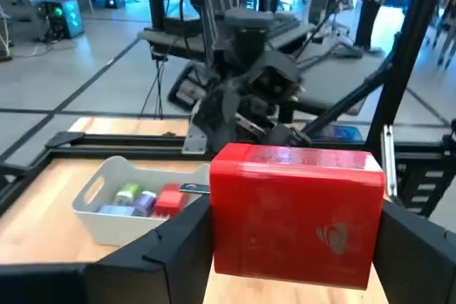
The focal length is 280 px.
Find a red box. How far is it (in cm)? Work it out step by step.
Pixel: (296, 212)
Edge pixels: (212, 208), (379, 221)
Size in pixels = sqrt((379 - 212)^2 + (221 - 208)^2) = 168 px
Physical size: about 5.4 cm
Depth = focal length * physical size / size in pixels = 280 * 5.4 / 168 = 9.0 cm
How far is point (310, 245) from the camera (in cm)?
9.3
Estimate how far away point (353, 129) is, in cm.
79.8
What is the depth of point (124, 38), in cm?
420.6
